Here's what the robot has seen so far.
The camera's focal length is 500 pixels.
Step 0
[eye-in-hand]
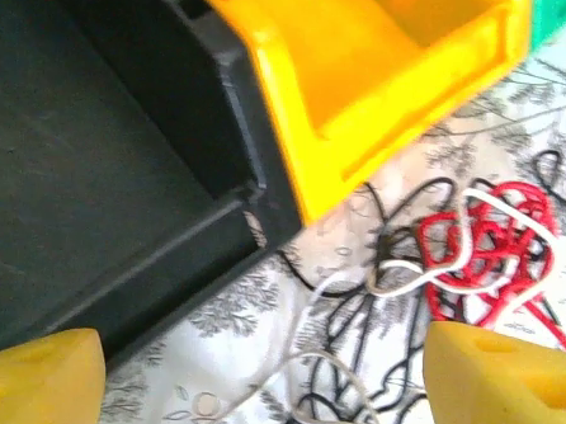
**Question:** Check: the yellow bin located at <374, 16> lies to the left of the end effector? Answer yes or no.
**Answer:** no

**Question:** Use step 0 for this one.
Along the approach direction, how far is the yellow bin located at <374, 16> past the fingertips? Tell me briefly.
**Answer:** 0.166 m in the pointing direction.

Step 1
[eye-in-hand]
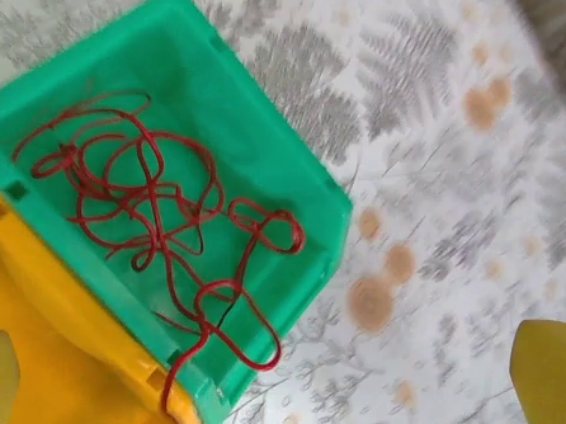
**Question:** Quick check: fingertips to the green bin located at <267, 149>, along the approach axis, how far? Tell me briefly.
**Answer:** Approximately 0.159 m.

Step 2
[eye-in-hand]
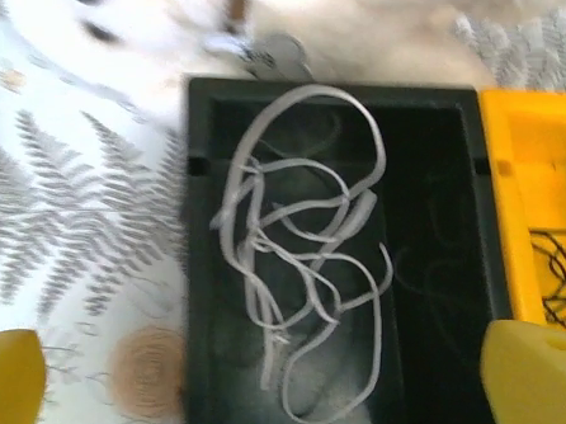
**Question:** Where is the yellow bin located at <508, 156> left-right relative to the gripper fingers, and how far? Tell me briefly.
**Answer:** It comes to 0.100 m right.

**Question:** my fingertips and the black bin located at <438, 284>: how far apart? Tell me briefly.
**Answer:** About 0.141 m.

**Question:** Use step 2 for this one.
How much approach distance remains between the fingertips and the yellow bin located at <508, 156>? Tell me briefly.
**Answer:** Around 0.109 m to go.

